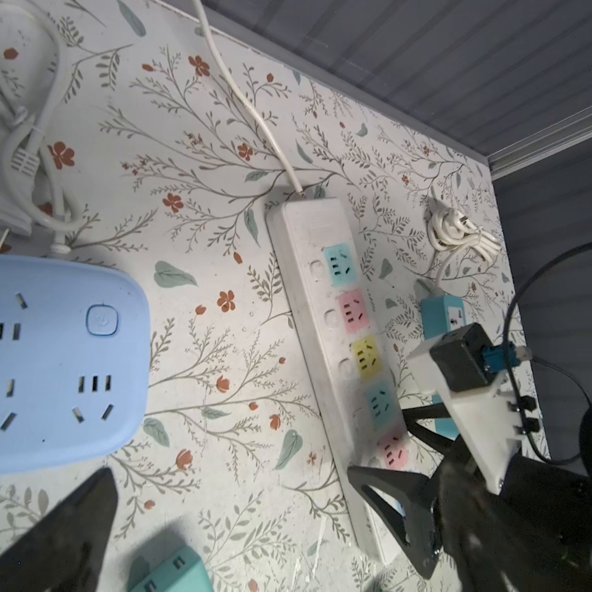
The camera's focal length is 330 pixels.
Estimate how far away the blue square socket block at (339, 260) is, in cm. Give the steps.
Real span ≈ 3.6 cm
Edge pixels: (335, 245), (347, 284)
Span in pixels = sqrt((347 - 335)^2 + (284 - 245)^2) = 41 px
Distance = focal length * real span / span in pixels = 330 * 3.6 / 41 = 29.0 cm
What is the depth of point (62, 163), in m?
0.21
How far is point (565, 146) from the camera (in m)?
0.63
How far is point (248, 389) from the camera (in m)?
0.27
